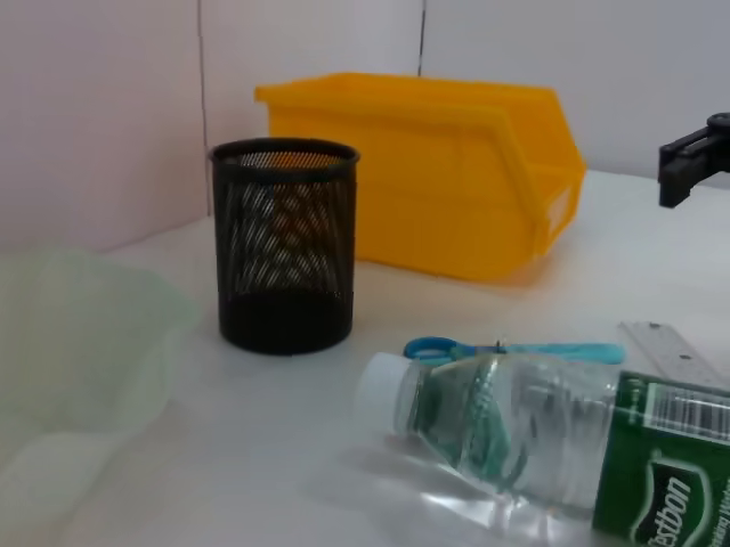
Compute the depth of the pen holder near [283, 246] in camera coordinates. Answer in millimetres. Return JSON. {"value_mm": 361}
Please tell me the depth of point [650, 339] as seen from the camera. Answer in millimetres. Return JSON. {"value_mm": 409}
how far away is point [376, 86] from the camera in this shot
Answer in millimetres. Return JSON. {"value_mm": 586}
